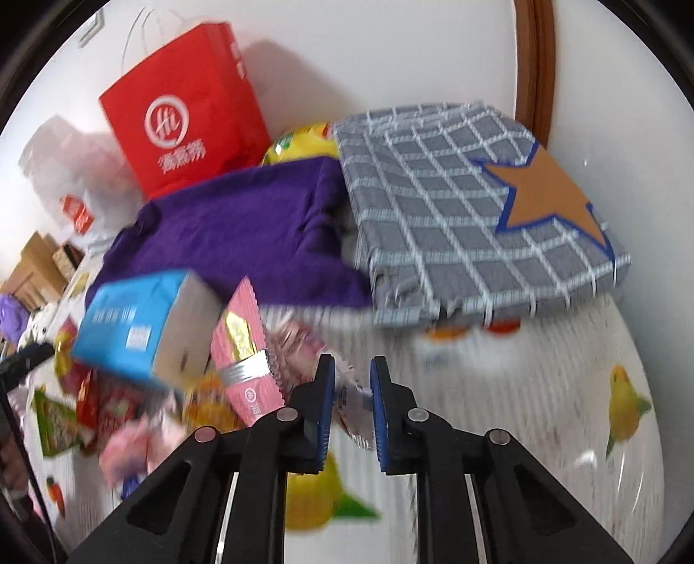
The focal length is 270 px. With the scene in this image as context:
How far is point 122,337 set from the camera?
5.64 inches

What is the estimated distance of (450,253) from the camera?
0.603ft

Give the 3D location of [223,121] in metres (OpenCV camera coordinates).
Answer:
(-0.168, -0.229, 0.269)

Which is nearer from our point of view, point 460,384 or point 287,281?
point 460,384

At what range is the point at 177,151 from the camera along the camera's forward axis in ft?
0.96

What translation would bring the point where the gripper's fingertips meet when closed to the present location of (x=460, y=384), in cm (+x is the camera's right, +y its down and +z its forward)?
(6.8, 2.0, 2.5)

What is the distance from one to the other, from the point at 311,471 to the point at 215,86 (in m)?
0.39

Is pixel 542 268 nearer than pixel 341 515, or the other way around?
pixel 341 515

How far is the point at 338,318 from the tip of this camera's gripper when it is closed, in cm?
7.3

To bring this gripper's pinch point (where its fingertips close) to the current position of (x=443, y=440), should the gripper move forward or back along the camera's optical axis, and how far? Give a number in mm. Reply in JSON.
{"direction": "back", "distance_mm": 65}

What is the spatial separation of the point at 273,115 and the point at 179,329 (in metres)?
0.39

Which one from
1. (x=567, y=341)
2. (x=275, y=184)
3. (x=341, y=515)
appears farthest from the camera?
(x=275, y=184)

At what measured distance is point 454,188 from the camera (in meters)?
0.24

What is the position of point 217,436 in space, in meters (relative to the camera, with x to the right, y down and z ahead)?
(-0.039, 0.041, 0.063)

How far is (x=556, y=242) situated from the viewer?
18.1 centimetres

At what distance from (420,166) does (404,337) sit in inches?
7.81

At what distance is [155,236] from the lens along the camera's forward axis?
0.33 metres

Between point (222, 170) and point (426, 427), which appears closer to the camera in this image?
point (426, 427)

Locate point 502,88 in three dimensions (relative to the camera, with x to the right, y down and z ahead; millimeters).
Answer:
(271, -370, 313)

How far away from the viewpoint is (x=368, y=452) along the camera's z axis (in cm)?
13.8

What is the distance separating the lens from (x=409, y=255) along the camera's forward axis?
177 mm

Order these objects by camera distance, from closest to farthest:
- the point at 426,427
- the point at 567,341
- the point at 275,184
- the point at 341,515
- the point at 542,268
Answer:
the point at 426,427
the point at 341,515
the point at 567,341
the point at 542,268
the point at 275,184

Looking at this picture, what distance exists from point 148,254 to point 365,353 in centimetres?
34.1

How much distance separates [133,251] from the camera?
305 mm

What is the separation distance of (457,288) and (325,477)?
14.2 centimetres

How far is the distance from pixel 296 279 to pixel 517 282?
16.1 cm

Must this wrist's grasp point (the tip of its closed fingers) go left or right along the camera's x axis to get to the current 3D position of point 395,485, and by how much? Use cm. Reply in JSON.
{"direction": "right", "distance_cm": 2.4}
